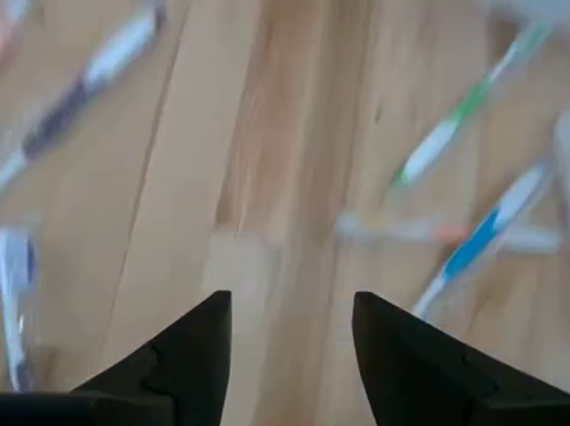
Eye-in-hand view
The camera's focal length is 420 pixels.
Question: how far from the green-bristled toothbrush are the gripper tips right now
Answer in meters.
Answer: 0.355 m.

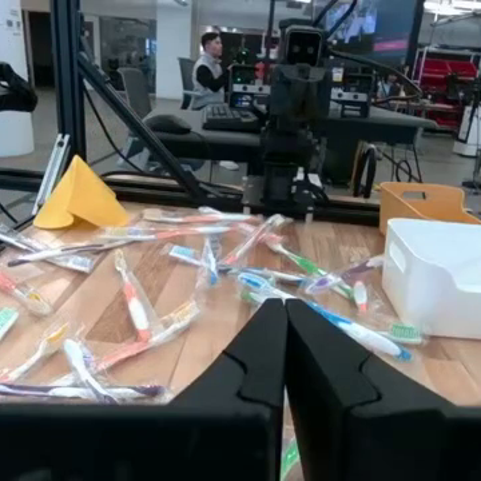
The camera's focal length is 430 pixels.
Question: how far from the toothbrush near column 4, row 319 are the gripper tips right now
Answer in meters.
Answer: 0.359 m.

